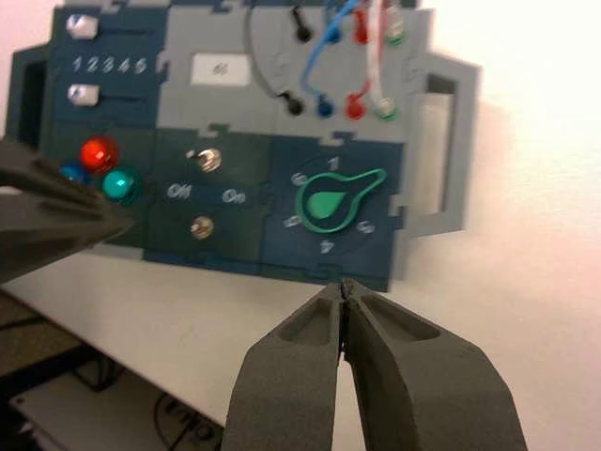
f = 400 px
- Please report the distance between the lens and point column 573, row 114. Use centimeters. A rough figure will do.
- Around 34 cm.
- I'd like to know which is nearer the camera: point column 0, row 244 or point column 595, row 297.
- Point column 0, row 244.
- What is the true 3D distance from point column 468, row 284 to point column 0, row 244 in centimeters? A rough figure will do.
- Around 34 cm.
